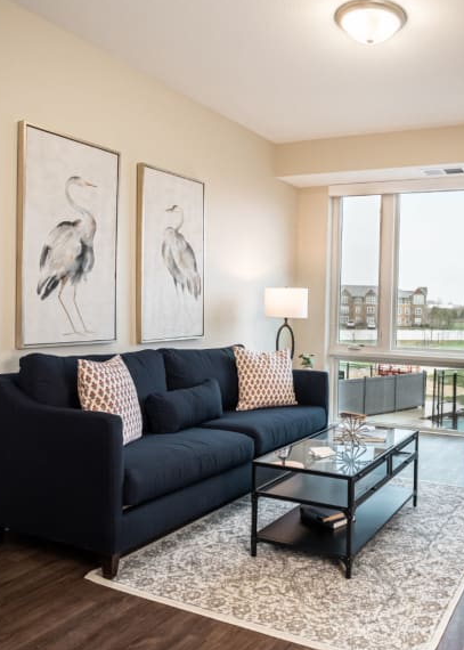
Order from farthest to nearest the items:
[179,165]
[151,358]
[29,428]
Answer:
[179,165]
[151,358]
[29,428]

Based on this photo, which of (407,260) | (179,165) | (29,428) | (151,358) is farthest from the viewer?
(407,260)

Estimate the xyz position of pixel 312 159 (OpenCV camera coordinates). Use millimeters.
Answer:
(744, -1528, 6243)

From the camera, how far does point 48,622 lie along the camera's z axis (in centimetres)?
251

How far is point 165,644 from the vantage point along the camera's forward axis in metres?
2.37

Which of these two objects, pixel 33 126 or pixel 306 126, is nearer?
pixel 33 126

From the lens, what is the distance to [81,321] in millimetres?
4012

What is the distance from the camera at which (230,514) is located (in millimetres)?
3804

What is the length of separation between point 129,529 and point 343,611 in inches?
37.5

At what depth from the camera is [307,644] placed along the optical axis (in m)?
2.40

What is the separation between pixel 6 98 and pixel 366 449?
8.68 ft

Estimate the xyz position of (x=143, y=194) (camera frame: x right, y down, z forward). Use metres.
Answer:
(-0.60, -0.88, 4.53)

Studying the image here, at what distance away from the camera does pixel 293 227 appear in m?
6.90

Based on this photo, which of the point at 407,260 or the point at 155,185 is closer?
the point at 155,185

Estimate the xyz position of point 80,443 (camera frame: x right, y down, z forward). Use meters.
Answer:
(-0.66, 0.51, 2.93)

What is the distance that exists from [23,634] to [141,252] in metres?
2.68

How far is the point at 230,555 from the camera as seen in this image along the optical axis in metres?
3.20

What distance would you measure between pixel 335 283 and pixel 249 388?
2.45m

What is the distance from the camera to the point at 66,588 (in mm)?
2792

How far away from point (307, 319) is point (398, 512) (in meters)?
3.21

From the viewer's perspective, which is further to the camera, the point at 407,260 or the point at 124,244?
the point at 407,260

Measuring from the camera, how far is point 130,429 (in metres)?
3.52

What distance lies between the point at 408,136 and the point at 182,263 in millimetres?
2384
